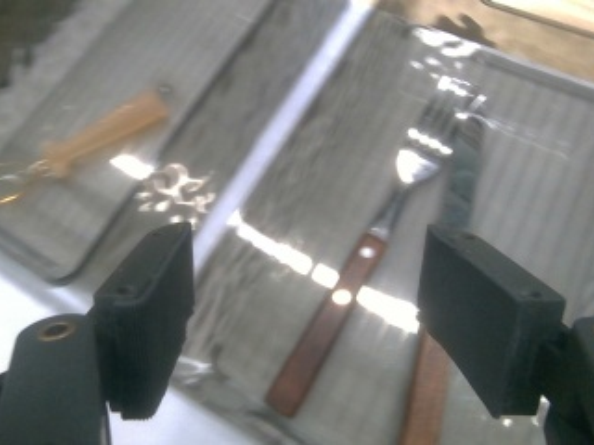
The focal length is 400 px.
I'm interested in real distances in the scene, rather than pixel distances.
Pixel x=472, y=355 and pixel x=515, y=134 are 20.5 cm apart.
Measured from the camera, pixel x=515, y=134 is 24.5 cm away.
Comparing pixel x=125, y=26 and pixel x=498, y=349, the more distant object is pixel x=125, y=26.
Measured point to point, pixel x=388, y=45 and pixel x=498, y=349 are 24.3 cm apart.
Comparing pixel x=472, y=355 and pixel x=526, y=158, the more distant object is pixel x=526, y=158.
